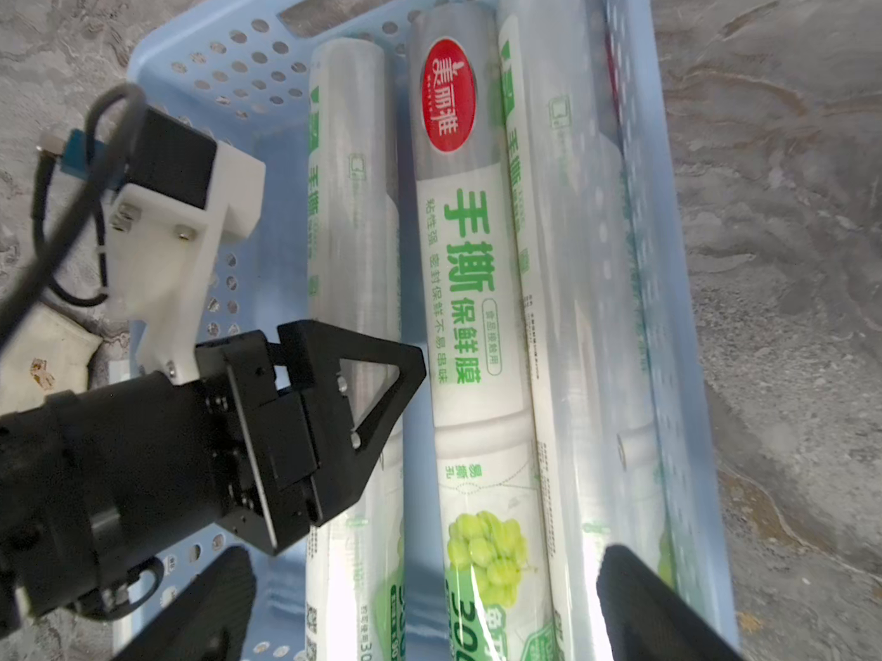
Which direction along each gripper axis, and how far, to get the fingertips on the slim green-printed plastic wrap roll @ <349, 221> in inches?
The move is 1.7 inches to the left, 1.6 inches up and 5.6 inches forward.
